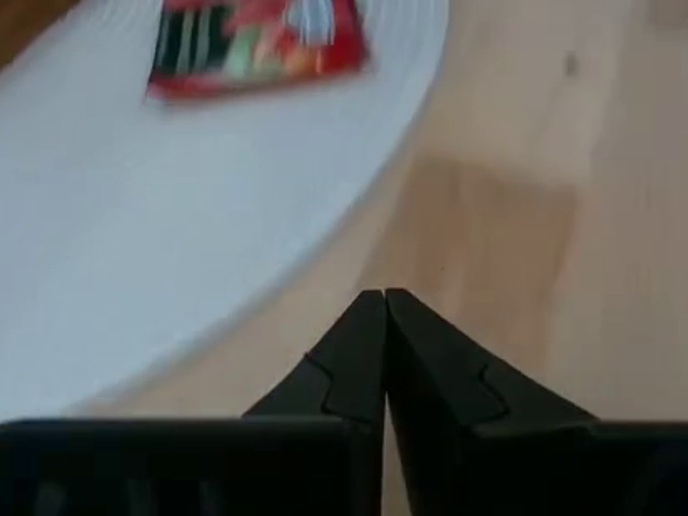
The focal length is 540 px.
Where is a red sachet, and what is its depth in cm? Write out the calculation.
Pixel: (269, 32)
Edges: (158, 46), (360, 18)
Size in pixels = √((360 - 158)² + (46 - 18)²) = 204 px
Physical size ≈ 8.1 cm
Depth = focal length × physical size / size in pixels = 540 × 8.1 / 204 = 21.4 cm
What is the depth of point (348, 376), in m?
0.069
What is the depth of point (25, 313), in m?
0.151
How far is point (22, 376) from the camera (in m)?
0.139
